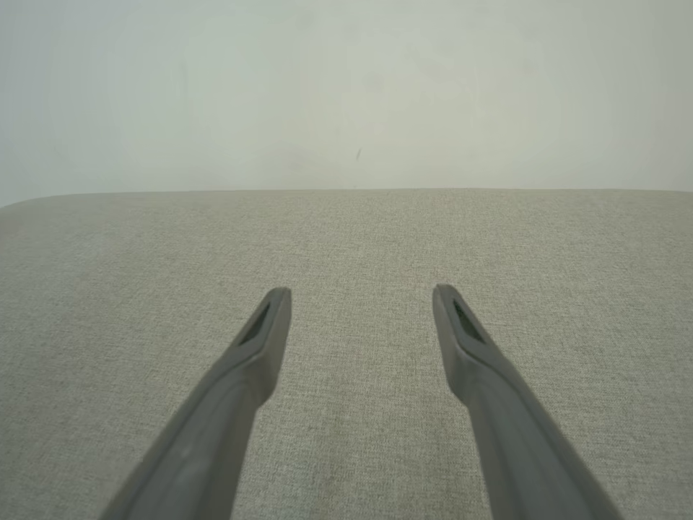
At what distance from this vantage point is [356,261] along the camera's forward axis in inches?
11.35

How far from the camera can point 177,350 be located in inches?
9.07

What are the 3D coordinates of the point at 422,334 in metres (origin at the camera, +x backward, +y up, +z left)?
(-0.216, -0.047, -0.048)

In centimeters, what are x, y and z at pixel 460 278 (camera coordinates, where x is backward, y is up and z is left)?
(-25.7, -1.4, -8.5)

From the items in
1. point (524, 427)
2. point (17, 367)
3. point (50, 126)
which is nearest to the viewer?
point (524, 427)

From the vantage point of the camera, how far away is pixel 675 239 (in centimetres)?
28.2

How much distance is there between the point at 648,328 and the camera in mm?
200

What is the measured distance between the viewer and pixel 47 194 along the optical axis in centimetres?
76.8

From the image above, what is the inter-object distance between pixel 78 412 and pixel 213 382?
0.191m

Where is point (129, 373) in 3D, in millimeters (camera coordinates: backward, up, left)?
(-221, -71, 135)

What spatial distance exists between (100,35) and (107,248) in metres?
0.438

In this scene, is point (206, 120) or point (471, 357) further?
point (206, 120)

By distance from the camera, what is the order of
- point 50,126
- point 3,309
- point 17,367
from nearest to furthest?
1. point 17,367
2. point 3,309
3. point 50,126

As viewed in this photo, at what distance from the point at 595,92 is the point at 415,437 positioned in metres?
0.544

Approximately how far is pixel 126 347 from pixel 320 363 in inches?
5.29

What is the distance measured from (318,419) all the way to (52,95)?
781 millimetres

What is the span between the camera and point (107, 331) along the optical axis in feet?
0.828

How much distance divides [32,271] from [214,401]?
0.370 m

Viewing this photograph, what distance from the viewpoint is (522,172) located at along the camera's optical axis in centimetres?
54.6

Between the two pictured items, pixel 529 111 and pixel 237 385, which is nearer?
pixel 237 385

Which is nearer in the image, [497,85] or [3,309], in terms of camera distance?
[3,309]

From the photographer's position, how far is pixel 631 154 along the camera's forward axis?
49.8 centimetres

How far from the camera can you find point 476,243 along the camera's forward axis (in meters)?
0.297
